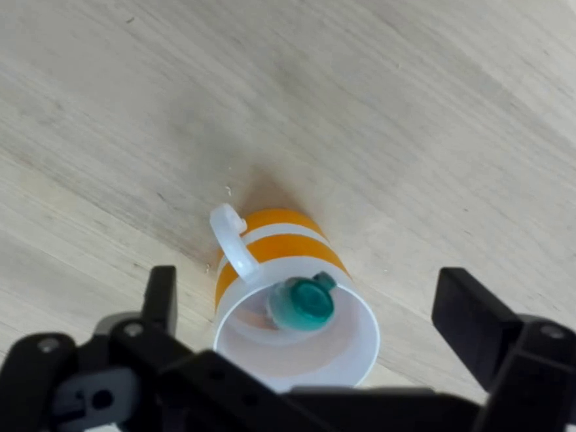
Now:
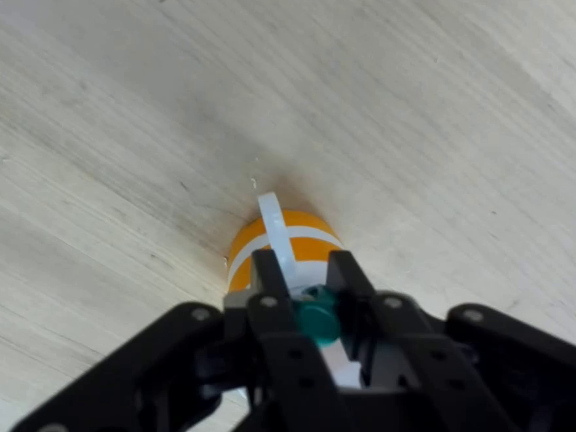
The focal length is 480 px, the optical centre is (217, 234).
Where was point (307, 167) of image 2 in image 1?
[280, 174]
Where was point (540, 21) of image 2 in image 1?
[496, 23]
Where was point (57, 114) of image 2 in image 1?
[36, 133]
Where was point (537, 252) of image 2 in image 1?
[511, 246]
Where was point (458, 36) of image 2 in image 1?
[417, 42]
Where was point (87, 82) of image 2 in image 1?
[62, 102]
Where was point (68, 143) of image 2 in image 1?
[47, 160]
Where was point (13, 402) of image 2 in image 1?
hidden
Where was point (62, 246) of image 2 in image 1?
[48, 259]
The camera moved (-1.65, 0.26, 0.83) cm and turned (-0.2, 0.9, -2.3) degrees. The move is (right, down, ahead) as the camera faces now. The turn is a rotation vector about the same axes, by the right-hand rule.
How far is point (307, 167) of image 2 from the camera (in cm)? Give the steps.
Match in image 1: (280, 174)
Lens distortion: small
Without the rotation = (280, 174) rotated by (0.2, -0.9, 2.3) degrees = (275, 175)
Parallax in x = 275 - 307 = -32 px
Pixels from centre = 275 - 217 = 58 px
Depth = (focal length * move right - pixels from centre * move ahead) / parallax = (480 * (-1.65) - 58 * 0.83) / (-32) = (-792 - 48.14) / (-32) = -840.14 / (-32) = 26.3 cm
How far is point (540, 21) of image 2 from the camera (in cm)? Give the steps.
Match in image 1: (496, 23)
Lens distortion: small
Without the rotation = (496, 23) rotated by (0.2, -0.9, 2.3) degrees = (495, 34)
Parallax in x = 495 - 540 = -45 px
Pixels from centre = 495 - 217 = 278 px
Depth = (focal length * move right - pixels from centre * move ahead) / parallax = (480 * (-1.65) - 278 * 0.83) / (-45) = (-792 - 230.74) / (-45) = -1022.74 / (-45) = 22.7 cm
